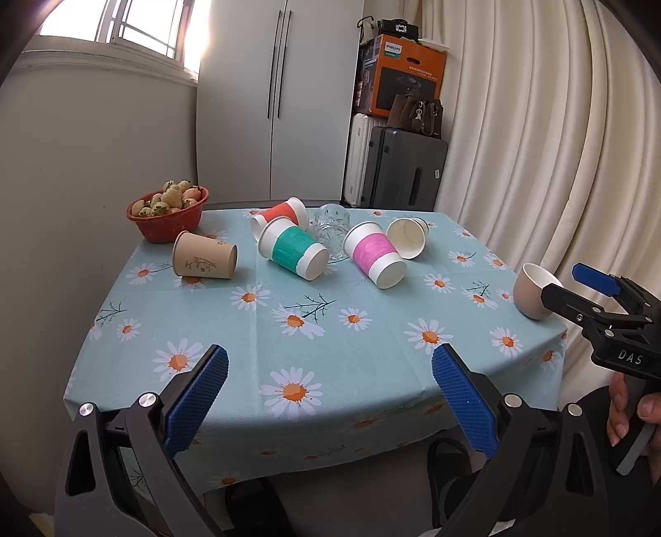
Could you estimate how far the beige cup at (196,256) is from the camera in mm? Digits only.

323

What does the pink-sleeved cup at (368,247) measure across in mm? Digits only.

60

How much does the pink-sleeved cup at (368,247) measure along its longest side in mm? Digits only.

110

